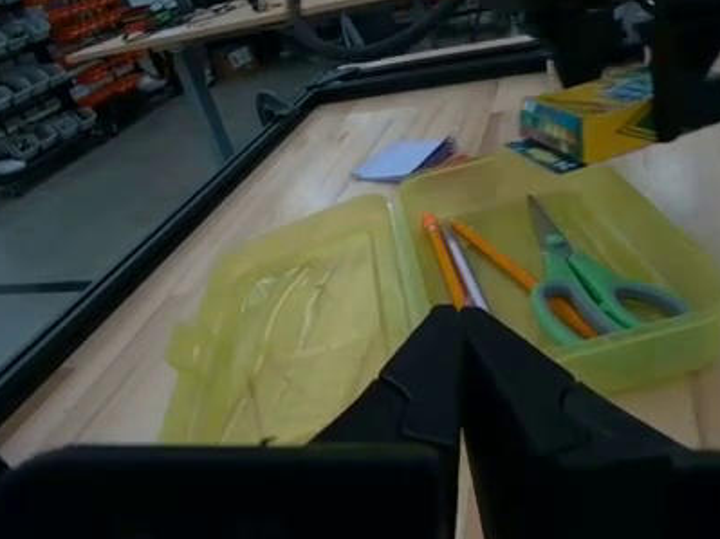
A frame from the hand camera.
1. Distance from the jaw tips to the translucent yellow plastic case located at (625,298) along the approach axis?
About 0.19 m.
2. By how much, and which way, is the translucent yellow plastic case located at (625,298) off to the side of the gripper?
Right 0.10 m.
